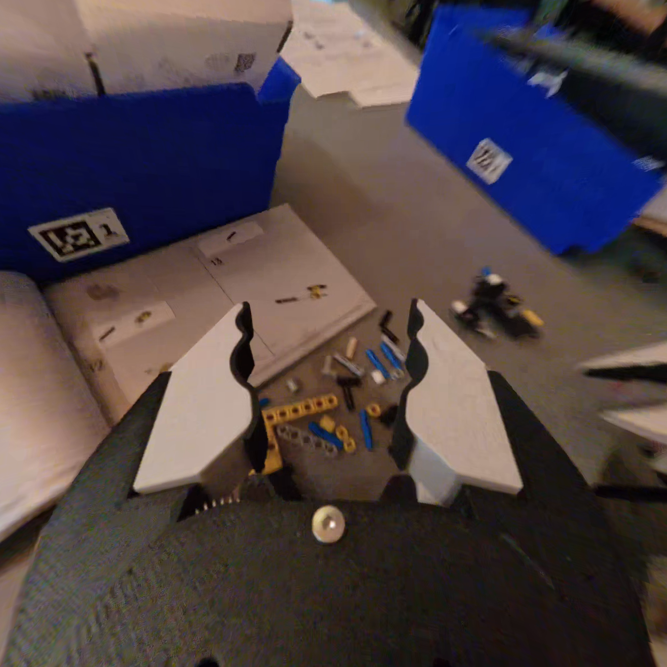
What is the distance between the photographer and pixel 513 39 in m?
0.303

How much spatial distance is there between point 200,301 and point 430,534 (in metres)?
0.190

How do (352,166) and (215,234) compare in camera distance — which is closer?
(215,234)

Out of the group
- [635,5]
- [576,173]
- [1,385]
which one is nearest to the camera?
[1,385]

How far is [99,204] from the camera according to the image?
0.512ft

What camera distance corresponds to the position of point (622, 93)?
0.836 ft

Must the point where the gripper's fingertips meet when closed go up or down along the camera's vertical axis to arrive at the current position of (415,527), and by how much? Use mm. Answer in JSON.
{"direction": "down", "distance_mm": 49}

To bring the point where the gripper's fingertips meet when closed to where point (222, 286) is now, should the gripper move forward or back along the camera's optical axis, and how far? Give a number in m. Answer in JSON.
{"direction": "forward", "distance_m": 0.051}

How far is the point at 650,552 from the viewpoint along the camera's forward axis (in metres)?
0.686

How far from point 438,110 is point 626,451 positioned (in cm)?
40.8

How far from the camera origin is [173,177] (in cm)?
16.9

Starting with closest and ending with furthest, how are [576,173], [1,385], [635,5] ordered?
[1,385]
[576,173]
[635,5]

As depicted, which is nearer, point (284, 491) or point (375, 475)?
point (284, 491)

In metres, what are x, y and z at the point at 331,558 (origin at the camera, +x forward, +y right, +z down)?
(0.046, 0.000, 0.037)

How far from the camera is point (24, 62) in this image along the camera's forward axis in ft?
0.327

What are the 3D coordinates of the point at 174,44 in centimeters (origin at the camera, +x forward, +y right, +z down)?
(12.0, -6.8, -12.4)

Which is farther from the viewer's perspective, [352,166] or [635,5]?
[635,5]

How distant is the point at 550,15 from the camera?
8.284 ft

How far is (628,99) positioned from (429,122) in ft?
0.607

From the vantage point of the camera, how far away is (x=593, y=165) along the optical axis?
10.10 inches

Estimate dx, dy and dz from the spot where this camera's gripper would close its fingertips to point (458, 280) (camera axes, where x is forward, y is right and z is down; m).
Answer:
(0.118, 0.121, -0.037)

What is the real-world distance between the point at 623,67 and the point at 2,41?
1.540ft

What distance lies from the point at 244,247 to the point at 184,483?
0.195m

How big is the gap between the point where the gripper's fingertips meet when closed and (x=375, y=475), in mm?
110

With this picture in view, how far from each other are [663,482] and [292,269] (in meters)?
0.363

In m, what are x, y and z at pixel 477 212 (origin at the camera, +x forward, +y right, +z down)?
(0.328, 0.169, -0.141)

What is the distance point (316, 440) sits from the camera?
0.571ft
